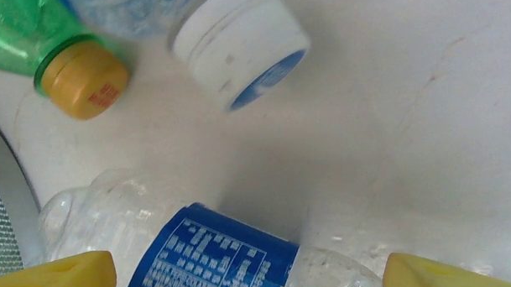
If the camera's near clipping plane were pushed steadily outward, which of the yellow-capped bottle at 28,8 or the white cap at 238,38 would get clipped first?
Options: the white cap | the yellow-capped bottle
the white cap
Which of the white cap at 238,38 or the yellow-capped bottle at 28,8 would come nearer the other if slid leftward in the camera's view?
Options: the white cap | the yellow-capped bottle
the white cap
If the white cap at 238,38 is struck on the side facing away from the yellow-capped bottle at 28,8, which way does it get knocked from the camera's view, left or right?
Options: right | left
left
